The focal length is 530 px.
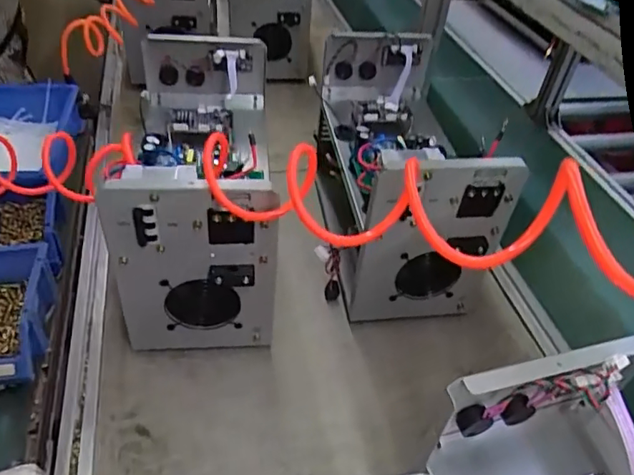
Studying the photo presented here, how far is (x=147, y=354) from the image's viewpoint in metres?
0.687

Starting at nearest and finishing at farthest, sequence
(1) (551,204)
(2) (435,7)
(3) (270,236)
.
(1) (551,204)
(3) (270,236)
(2) (435,7)

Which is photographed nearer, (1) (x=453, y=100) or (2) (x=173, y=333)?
(2) (x=173, y=333)

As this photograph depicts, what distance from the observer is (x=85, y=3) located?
155.0cm

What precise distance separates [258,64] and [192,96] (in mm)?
122

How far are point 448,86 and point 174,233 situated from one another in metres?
0.895

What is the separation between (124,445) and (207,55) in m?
0.540

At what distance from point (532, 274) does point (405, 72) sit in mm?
368

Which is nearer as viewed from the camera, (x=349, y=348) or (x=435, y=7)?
(x=349, y=348)

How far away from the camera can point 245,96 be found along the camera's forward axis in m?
0.828

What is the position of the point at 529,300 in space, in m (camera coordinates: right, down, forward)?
(0.332, 0.098, 0.821)

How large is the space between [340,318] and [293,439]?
19.0 cm

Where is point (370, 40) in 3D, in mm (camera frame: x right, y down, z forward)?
(84, -310, 827)

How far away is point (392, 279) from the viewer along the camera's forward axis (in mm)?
694

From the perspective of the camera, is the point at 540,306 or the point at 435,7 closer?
the point at 540,306

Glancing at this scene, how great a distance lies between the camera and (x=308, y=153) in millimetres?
472

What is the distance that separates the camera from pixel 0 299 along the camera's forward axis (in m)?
0.689

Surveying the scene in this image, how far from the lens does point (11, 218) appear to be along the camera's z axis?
31.63 inches

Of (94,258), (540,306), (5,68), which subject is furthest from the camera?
(5,68)

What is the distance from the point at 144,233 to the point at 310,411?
0.999 feet

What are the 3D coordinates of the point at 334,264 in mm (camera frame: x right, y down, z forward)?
(25, 39, 762)

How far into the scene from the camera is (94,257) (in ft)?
2.474

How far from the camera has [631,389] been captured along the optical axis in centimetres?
88.5
